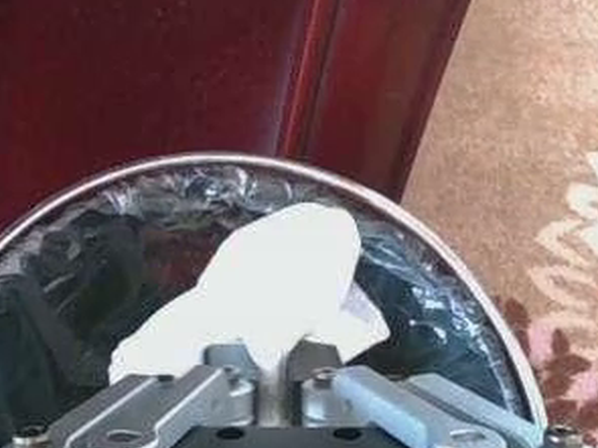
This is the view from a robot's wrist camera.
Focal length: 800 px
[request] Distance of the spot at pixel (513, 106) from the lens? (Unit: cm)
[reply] 69.3 centimetres, roughly.
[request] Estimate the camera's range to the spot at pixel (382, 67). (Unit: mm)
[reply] Approximately 368 millimetres.
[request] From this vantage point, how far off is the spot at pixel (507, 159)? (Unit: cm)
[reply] The depth is 66.4 centimetres.
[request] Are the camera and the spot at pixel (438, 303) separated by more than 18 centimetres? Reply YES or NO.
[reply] YES
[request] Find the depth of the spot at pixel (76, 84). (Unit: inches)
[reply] It's 21.5 inches away.
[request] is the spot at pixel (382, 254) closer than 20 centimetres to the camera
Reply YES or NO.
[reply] NO
